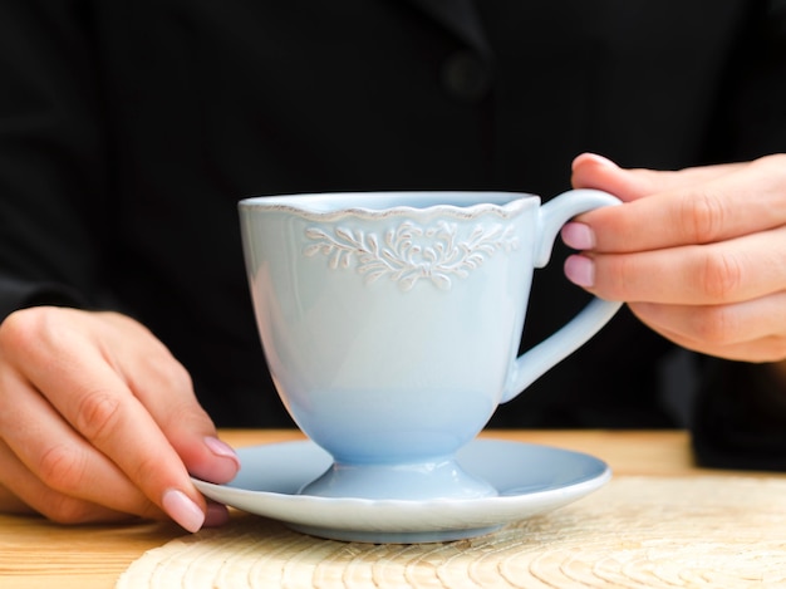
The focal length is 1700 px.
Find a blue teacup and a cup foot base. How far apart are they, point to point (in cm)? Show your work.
Blue teacup: at (402, 325), depth ≈ 58.7 cm
Cup foot base: at (399, 481), depth ≈ 62.6 cm
Difference across the image ≈ 5.8 cm
Depth difference = 62.6 - 58.7 = 3.9 cm
Straight-line distance = sqrt(difference across the image^2 + depth difference^2) = sqrt(5.8^2 + 3.9^2) = 7.0 cm
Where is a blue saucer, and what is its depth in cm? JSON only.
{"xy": [408, 518], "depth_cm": 56.4}
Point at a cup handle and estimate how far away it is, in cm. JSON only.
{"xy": [585, 317], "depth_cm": 65.2}
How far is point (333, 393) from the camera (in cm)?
60.5
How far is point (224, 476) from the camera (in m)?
0.636
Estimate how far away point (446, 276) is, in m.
0.585
